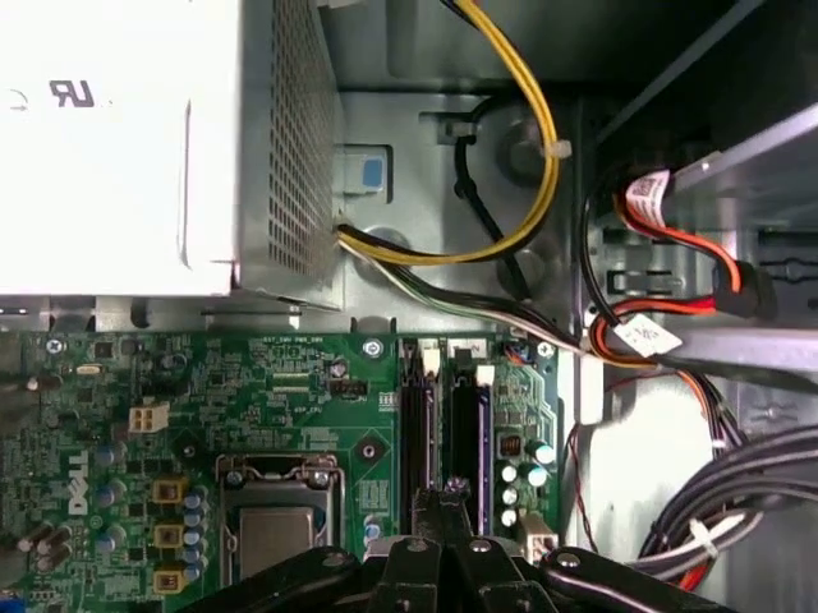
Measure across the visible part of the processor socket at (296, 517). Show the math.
True size ≈ 5.1 cm
Edge pixels: (219, 521), (343, 516)
Size in pixels = √((343 - 219)² + (521 - 516)²) = 124 px
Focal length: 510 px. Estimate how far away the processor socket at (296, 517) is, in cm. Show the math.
Depth = focal length × true size / size in pixels = 510 × 5.1 / 124 = 21.0 cm
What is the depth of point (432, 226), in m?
0.23
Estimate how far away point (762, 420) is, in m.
0.17
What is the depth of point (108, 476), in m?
0.21
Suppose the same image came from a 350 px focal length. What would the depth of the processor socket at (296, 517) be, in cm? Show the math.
Depth = focal length × true size / size in pixels = 350 × 5.1 / 124 = 14.4 cm
